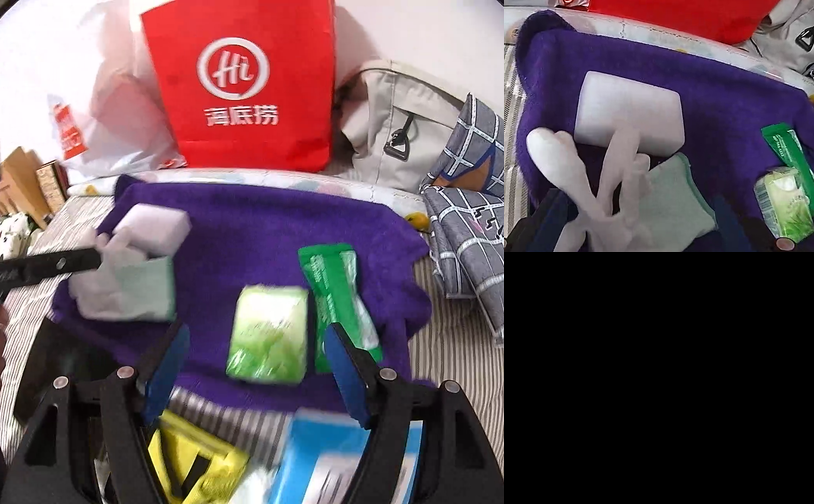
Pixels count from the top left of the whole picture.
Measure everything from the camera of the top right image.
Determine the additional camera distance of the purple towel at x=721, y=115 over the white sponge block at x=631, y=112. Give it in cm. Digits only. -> 8.2
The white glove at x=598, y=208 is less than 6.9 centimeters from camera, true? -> no
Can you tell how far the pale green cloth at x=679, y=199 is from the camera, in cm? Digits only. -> 18.5
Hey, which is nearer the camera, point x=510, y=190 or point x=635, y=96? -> point x=510, y=190
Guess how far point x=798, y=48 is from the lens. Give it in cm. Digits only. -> 34.4
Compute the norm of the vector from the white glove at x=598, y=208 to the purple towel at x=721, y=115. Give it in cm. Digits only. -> 17.7
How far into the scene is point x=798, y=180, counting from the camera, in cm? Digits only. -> 23.5
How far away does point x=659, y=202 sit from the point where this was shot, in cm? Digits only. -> 17.6
